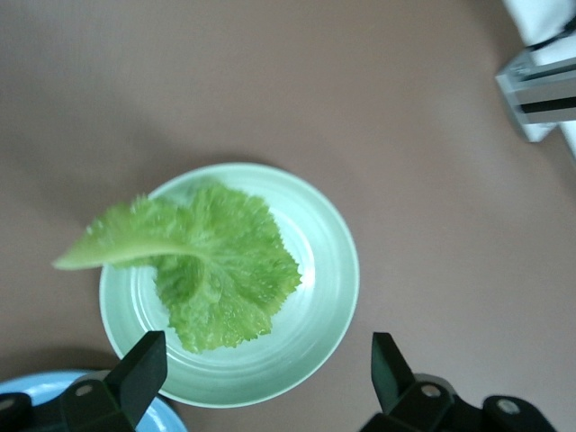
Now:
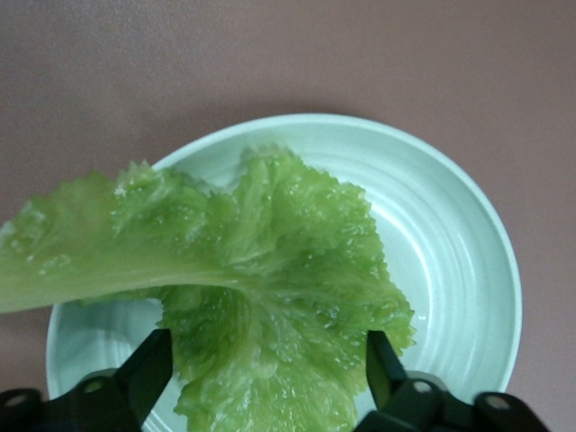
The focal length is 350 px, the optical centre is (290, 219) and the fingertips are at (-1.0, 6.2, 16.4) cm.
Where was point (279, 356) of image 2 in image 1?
[222, 292]
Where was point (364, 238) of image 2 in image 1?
[267, 226]
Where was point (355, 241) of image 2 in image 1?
[262, 228]
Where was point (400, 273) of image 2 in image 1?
[291, 244]
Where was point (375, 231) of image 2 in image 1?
[273, 221]
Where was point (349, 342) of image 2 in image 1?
[266, 286]
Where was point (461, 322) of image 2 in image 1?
[327, 269]
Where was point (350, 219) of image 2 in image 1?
[257, 216]
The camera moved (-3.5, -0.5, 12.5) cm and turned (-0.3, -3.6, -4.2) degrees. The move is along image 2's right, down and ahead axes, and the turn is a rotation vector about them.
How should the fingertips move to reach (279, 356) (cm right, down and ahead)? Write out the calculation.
In image 1: (222, 292)
Lens distortion: small
Corrected for the turn = (222, 292) rotated by (0.3, 3.6, 4.2) degrees = (240, 285)
Parallax in y = 285 - 356 = -71 px
Pixels from centre = 285 - 219 = 66 px
Depth = (focal length · move down - pixels from centre · move ahead) / parallax = (350 · (-0.5) - 66 · 12.5) / (-71) = (-175 - 825) / (-71) = -1000 / (-71) = 14.1 cm
Right of the camera = (x - centre x) · depth / focal length = (279 - 290) · 14.1 / 350 = -0.4 cm
Down from the camera = (y - centre y) · depth / focal length = (356 - 219) · 14.1 / 350 = 5.5 cm
From the fingertips = (right, down, depth) - fingertips = (-0.4, 5.5, 14.1) - (-1.0, 6.2, 16.4) = (0.6, -0.7, -2.3) cm
Would the fingertips close on that exact spot? yes
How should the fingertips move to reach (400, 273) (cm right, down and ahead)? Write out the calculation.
In image 1: (291, 244)
Lens distortion: small
Corrected for the turn = (291, 244) rotated by (0.3, 3.6, 4.2) degrees = (311, 243)
Parallax in x = 311 - 400 = -89 px
Pixels from centre = 311 - 290 = 21 px
Depth = (focal length · move right - pixels from centre · move ahead) / parallax = (350 · (-3.5) - 21 · 12.5) / (-89) = (-1225 - 262.5) / (-89) = -1487.5 / (-89) = 16.7 cm
Right of the camera = (x - centre x) · depth / focal length = (400 - 290) · 16.7 / 350 = 5.2 cm
Down from the camera = (y - centre y) · depth / focal length = (273 - 219) · 16.7 / 350 = 2.6 cm
From the fingertips = (right, down, depth) - fingertips = (5.2, 2.6, 16.7) - (-1.0, 6.2, 16.4) = (6.2, -3.6, 0.3) cm
Would the fingertips close on that exact spot? no
